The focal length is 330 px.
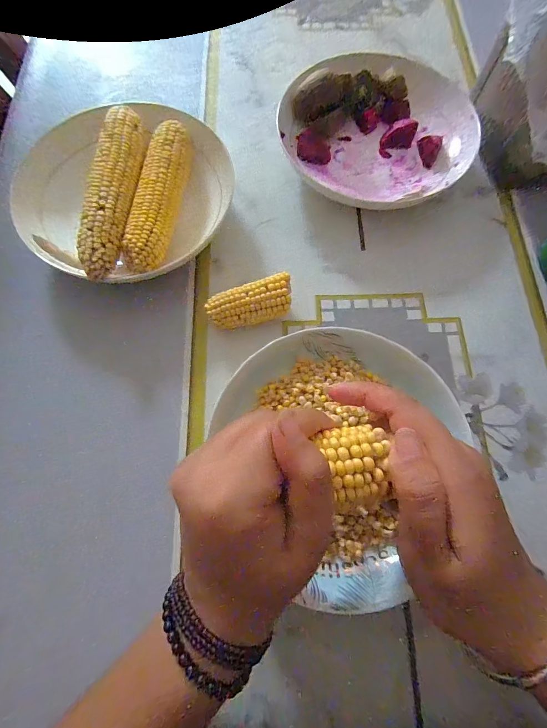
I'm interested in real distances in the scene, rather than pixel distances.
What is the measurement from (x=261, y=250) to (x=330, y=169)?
0.123 meters

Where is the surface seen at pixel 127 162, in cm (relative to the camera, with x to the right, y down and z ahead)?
(-13.8, -19.1, 31.1)

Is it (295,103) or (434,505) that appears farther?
(295,103)

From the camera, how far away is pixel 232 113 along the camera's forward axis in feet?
1.295

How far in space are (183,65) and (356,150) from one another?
0.841ft

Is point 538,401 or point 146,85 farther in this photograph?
point 146,85

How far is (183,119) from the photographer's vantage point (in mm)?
345

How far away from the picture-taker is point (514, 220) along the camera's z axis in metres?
0.354

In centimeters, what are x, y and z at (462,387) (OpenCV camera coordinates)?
(17.3, 2.2, 30.1)

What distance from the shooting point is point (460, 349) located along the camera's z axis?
0.311 meters

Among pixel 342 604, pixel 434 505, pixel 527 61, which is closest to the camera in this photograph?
pixel 434 505

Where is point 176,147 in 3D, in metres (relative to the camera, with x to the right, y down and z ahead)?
(-0.095, -0.211, 0.319)

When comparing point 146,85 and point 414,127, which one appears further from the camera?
point 146,85

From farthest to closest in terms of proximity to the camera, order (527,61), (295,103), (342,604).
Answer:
(295,103)
(527,61)
(342,604)

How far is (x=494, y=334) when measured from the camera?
320mm

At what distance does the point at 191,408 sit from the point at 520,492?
28.9 cm

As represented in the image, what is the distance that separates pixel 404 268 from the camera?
339 mm

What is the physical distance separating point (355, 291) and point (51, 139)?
356 millimetres

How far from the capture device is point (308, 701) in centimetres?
24.0

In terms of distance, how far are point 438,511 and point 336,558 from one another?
0.126 metres

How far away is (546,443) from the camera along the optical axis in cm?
28.7

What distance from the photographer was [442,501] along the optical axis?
0.491 feet

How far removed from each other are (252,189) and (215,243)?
0.265 ft
